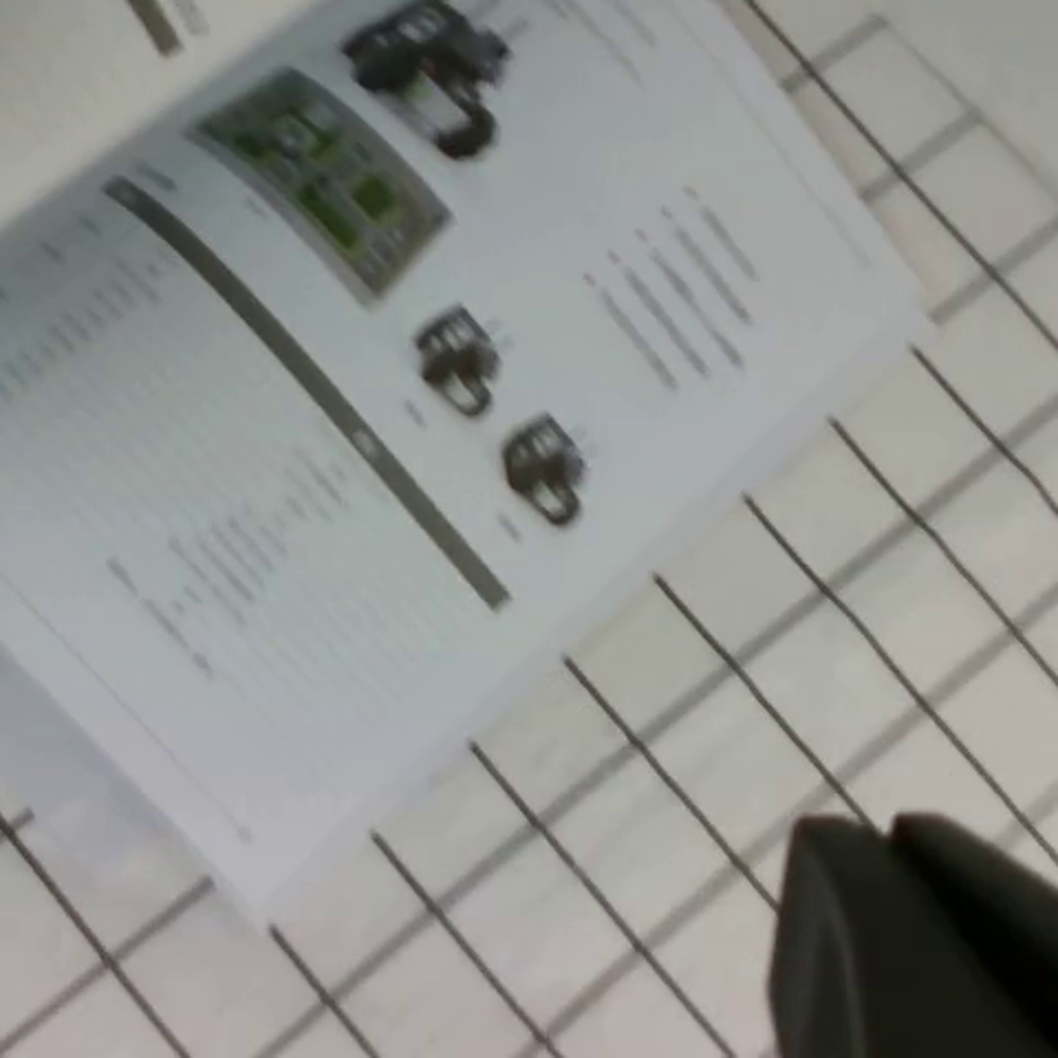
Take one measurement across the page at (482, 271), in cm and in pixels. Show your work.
Physical size ~ 29.7 cm
Endpoints: (24, 665), (744, 48)
Size in the image = sqrt((744 - 24)**2 + (665 - 48)**2) = 948 px
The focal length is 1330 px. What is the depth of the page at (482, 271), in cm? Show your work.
Distance from the camera = focal length * physical size / size in the image = 1330 * 29.7 / 948 = 41.7 cm
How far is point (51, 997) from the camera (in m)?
0.37
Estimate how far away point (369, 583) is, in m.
0.39
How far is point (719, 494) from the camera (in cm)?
42.7
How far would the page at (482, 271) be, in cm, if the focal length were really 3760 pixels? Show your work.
Distance from the camera = focal length * physical size / size in the image = 3760 * 29.7 / 948 = 117.8 cm
